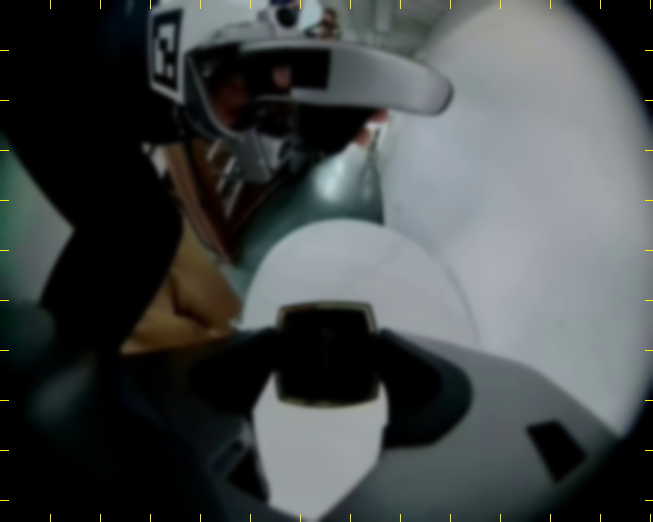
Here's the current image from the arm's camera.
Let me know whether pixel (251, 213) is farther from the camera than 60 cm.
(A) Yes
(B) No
A

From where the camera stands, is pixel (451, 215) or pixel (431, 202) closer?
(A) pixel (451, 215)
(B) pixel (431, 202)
A

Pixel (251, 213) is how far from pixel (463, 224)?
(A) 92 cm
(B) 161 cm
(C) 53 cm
B

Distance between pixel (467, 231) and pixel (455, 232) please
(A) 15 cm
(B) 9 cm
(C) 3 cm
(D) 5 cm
D

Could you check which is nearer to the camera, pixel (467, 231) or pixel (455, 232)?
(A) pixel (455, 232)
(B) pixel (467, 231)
B

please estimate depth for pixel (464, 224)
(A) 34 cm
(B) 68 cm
A

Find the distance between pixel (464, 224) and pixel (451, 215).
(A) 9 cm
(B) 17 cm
A

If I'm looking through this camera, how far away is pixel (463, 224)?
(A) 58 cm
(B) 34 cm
B

